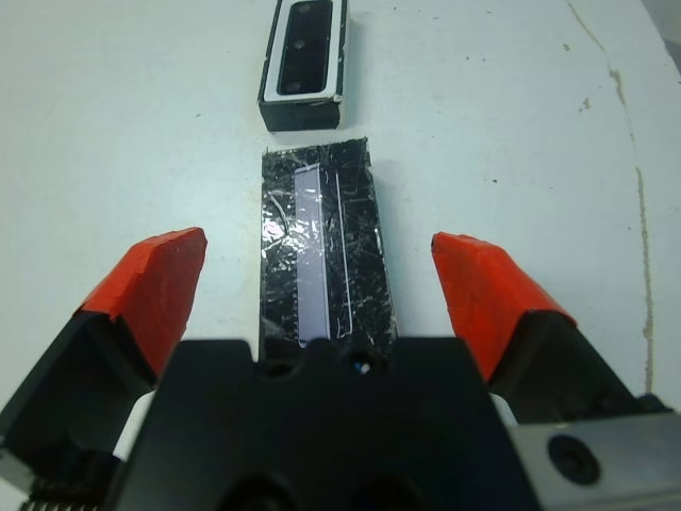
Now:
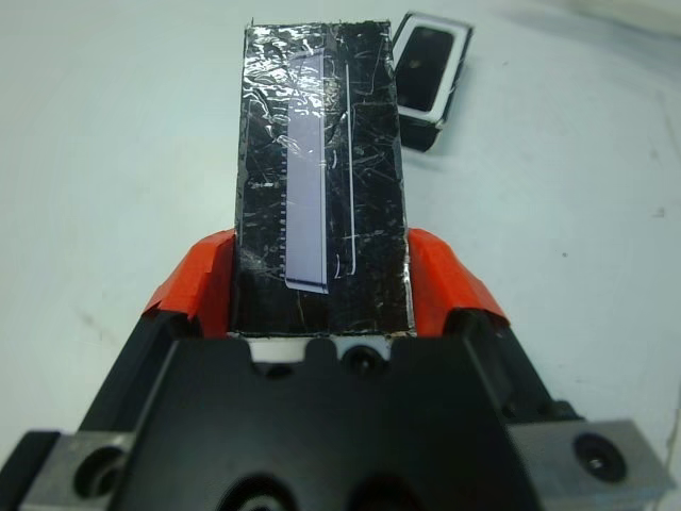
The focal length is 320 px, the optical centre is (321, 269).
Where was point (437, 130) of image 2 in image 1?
[337, 103]
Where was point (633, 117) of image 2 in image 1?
[537, 15]
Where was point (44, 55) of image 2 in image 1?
out of view
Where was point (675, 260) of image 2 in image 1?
[611, 147]
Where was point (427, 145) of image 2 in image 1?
[335, 121]
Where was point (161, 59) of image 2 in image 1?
[68, 126]
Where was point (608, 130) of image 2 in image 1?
[513, 39]
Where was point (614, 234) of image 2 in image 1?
[541, 144]
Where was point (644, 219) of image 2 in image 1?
[569, 118]
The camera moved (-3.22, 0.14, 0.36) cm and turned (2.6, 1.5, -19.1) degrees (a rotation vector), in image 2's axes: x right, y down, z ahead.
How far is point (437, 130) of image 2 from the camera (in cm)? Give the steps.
In image 1: (337, 103)
Lens distortion: small
With the camera's turn undone = (337, 103) rotated by (-2.6, -1.5, 19.1) degrees = (378, 134)
Shift in x = 378 - 437 = -59 px
Pixels from centre = 378 - 321 = 57 px
Depth = (focal length · move right - pixels from centre · move ahead) / shift = (320 · (-3.22) - 57 · 0.36) / (-59) = (-1030.4 - 20.52) / (-59) = -1050.92 / (-59) = 17.8 cm
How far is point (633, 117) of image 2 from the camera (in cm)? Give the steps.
In image 1: (537, 15)
Lens distortion: too large to triangulate
Depth ≈ 21.2 cm
